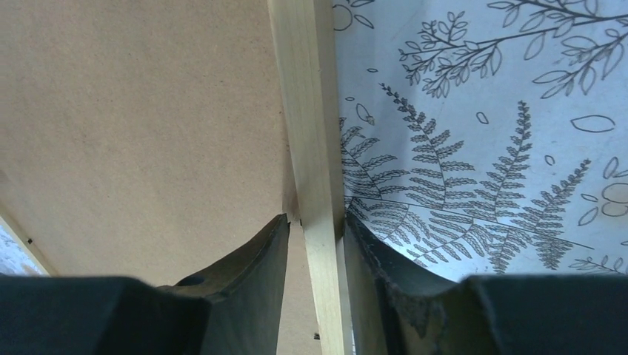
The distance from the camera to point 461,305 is 37 mm.
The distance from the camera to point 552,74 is 91 mm.
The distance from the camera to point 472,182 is 118 mm.
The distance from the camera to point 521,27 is 88 mm.
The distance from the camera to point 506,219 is 121 mm.
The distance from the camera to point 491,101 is 101 mm.
